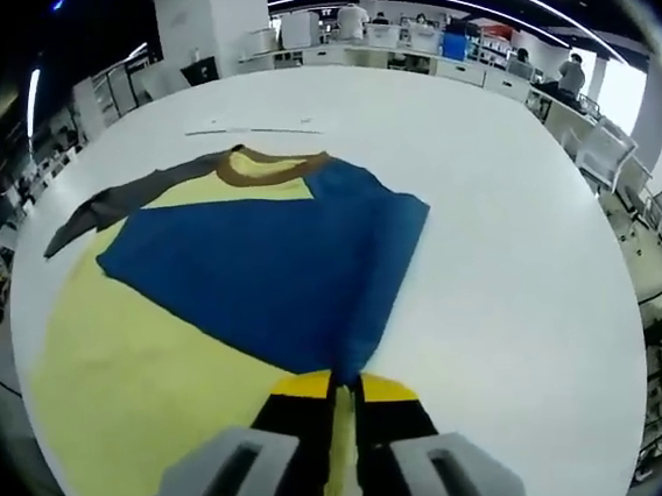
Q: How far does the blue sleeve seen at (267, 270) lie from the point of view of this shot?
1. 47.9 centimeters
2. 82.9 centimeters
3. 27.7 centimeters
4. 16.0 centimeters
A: 4. 16.0 centimeters
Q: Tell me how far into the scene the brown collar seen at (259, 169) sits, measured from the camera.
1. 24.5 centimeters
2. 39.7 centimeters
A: 1. 24.5 centimeters
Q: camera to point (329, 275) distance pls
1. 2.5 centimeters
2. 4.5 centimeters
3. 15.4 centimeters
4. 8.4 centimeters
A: 3. 15.4 centimeters
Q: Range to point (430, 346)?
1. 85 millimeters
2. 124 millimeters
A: 2. 124 millimeters
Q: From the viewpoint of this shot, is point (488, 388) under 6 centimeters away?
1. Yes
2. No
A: 2. No
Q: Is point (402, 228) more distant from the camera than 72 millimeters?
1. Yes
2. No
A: 1. Yes
